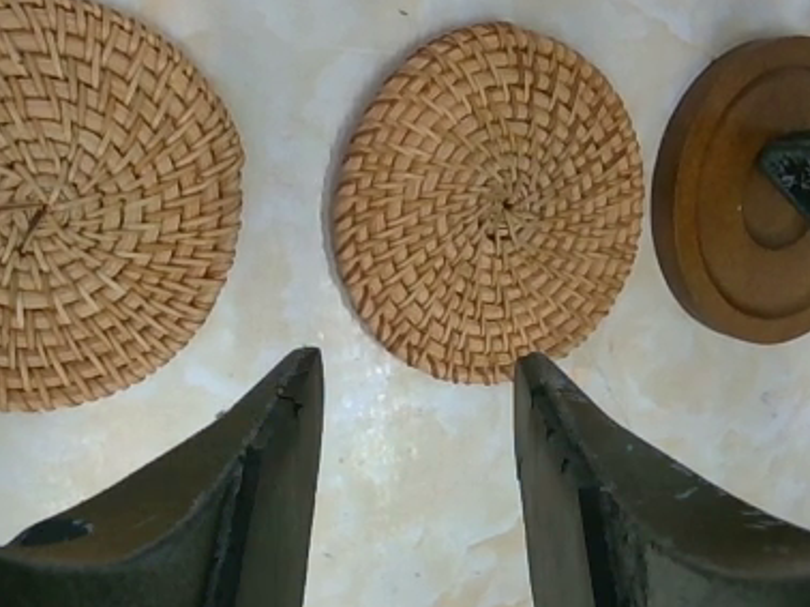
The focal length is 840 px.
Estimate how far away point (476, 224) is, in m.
0.25
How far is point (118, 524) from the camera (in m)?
0.08
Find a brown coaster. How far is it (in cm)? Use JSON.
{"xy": [742, 264], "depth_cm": 29.6}
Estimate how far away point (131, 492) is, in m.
0.09
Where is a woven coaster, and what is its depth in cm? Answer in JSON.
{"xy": [13, 191], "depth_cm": 19.2}
